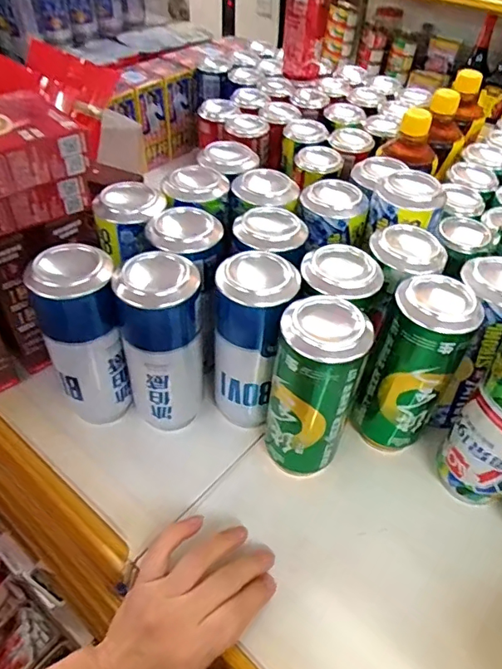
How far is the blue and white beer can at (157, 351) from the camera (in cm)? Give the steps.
Opposite edges: (150, 251), (182, 428)
Physical size ≈ 15.3 cm
Size in pixels = √((182 − 150)² + (428 − 251)²) = 180 px
Focal length ≈ 500 px
Depth = focal length × physical size ÷ size in pixels = 500 × 15.3 ÷ 180 = 42.5 cm
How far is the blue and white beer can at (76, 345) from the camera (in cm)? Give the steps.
Opposite edges: (58, 244), (118, 419)
Physical size ≈ 15.4 cm
Size in pixels = √((118 − 58)² + (419 − 244)²) = 185 px
Depth = focal length × physical size ÷ size in pixels = 500 × 15.4 ÷ 185 = 41.6 cm
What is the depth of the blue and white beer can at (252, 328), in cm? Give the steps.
Opposite edges: (269, 252), (225, 417)
Physical size ≈ 14.6 cm
Size in pixels = √((269 − 225)² + (417 − 252)²) = 171 px
Depth = focal length × physical size ÷ size in pixels = 500 × 14.6 ÷ 171 = 42.7 cm
